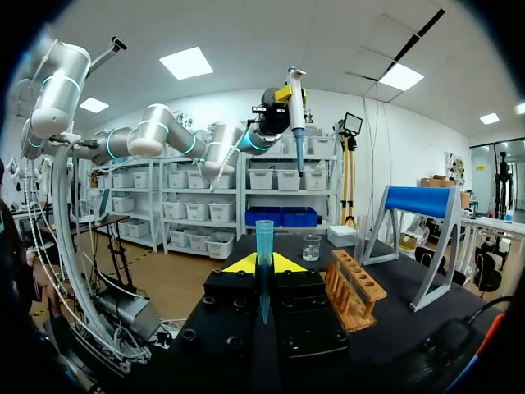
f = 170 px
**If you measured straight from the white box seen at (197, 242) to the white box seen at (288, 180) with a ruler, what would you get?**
140.7 centimetres

